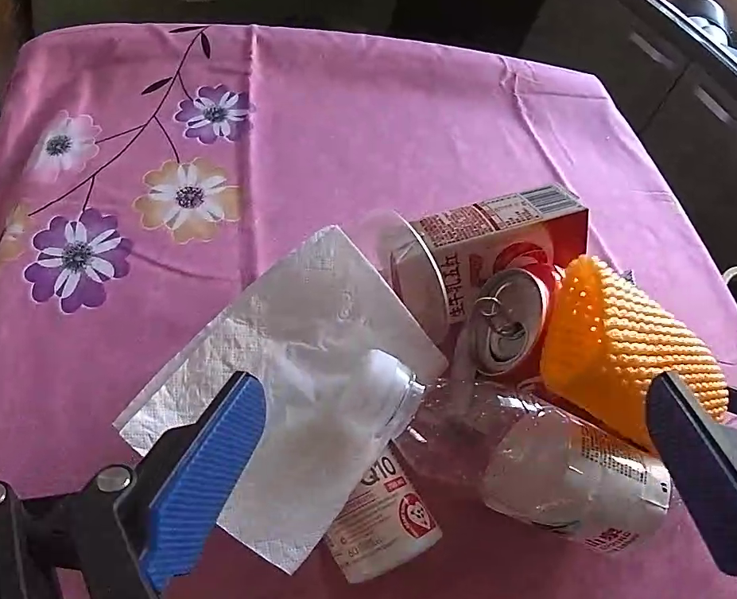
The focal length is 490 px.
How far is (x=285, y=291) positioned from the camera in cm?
20.0

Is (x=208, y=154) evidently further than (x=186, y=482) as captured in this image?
Yes

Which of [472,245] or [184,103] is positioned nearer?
[472,245]

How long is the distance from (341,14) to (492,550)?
1.912 m

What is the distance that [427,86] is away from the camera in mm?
423

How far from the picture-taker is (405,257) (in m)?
0.220

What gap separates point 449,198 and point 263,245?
0.476 feet

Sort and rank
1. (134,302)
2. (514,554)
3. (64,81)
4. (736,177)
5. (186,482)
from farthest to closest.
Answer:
(736,177), (64,81), (134,302), (514,554), (186,482)

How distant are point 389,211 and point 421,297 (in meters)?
0.126

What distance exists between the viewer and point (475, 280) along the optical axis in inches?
9.08

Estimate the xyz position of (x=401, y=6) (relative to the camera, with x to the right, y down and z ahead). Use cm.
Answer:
(7.9, -97.9, 143.8)

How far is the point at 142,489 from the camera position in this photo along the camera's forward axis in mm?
77

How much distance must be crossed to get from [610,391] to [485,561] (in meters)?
0.111

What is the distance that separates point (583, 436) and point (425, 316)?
8.8cm

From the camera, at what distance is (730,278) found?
0.467 m

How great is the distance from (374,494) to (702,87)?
90.2cm

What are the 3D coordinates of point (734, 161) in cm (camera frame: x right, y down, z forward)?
(64.7, -23.5, 66.9)

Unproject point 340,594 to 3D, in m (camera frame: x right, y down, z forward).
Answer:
(-0.018, 0.137, 0.198)

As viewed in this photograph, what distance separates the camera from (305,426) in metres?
0.188

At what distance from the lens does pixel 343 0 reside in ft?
5.319

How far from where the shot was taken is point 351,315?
0.670 feet

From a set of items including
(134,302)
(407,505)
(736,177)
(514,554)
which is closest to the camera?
(407,505)

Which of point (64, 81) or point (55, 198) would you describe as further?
point (64, 81)
